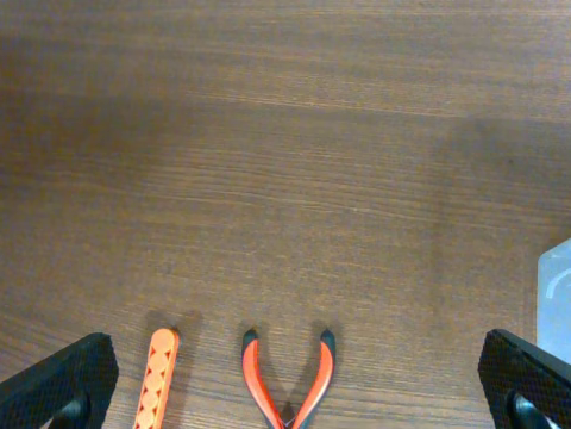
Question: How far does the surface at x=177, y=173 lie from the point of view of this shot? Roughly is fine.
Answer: 377 millimetres.

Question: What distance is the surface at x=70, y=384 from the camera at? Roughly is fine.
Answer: 79 millimetres.

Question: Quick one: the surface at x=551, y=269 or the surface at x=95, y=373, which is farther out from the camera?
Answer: The surface at x=551, y=269.

